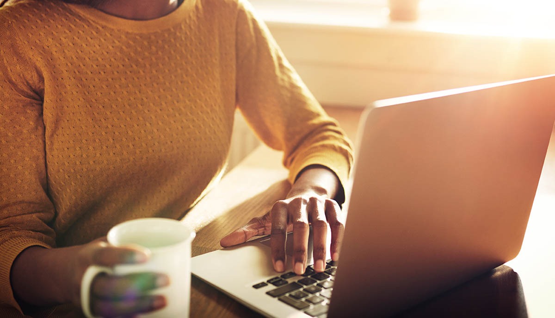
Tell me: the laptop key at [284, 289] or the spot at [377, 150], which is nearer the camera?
spot at [377, 150]

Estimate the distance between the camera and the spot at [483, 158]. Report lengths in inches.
34.5

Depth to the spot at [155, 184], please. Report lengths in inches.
48.6

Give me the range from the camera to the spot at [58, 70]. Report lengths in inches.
43.8

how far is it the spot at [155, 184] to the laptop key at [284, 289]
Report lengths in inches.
15.7

